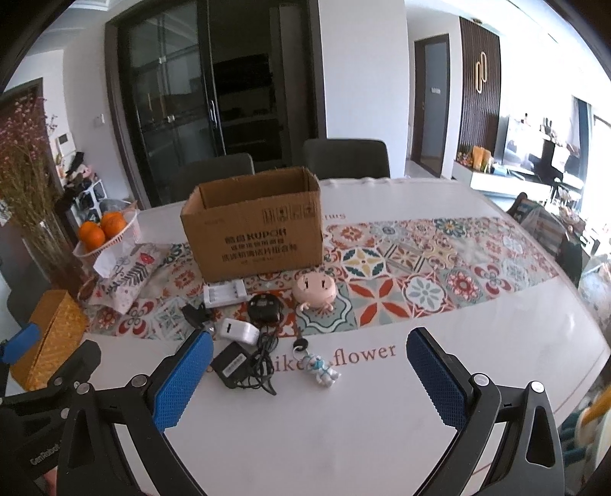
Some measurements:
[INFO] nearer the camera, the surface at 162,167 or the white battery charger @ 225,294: The white battery charger @ 225,294.
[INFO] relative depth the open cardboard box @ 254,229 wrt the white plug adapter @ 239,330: 2.9 inches.
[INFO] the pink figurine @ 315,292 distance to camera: 13.8 inches.
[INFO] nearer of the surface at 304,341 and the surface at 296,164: The surface at 304,341.
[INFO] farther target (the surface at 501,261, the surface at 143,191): The surface at 143,191.
